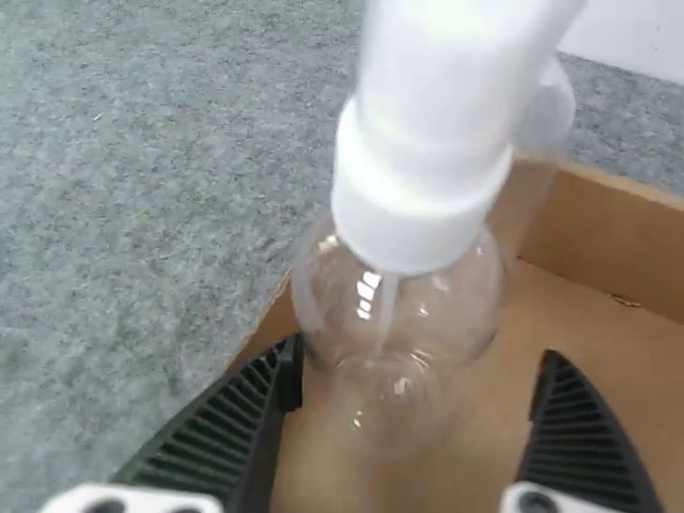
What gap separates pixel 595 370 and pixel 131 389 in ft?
0.566

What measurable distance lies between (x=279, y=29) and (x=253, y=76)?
4.5 centimetres

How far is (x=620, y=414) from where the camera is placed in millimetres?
167

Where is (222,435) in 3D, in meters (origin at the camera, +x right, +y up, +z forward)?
(-0.024, -0.033, 0.090)

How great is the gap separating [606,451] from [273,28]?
0.289m

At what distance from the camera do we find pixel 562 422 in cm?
9.3

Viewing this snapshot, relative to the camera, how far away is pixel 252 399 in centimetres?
10.2

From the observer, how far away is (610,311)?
0.612 ft

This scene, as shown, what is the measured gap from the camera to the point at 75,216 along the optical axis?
228 mm

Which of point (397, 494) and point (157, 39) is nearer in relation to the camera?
point (397, 494)

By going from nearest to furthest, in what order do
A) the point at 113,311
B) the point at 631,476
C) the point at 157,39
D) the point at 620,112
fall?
the point at 631,476
the point at 113,311
the point at 620,112
the point at 157,39

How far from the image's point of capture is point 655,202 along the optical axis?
15.1 cm

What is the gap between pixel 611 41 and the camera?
243 millimetres

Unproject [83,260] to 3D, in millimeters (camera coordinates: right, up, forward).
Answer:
(-119, -1, 215)

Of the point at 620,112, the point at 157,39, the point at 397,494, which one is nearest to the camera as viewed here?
the point at 397,494

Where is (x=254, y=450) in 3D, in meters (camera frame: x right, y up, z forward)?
(-0.018, -0.036, 0.090)

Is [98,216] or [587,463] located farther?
[98,216]

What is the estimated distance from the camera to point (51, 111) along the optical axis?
0.264 m

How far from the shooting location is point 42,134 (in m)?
0.256

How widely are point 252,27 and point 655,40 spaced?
0.221 metres

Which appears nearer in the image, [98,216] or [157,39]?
[98,216]

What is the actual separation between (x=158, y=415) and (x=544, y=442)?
0.468 feet

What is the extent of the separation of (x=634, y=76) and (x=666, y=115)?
2.8cm
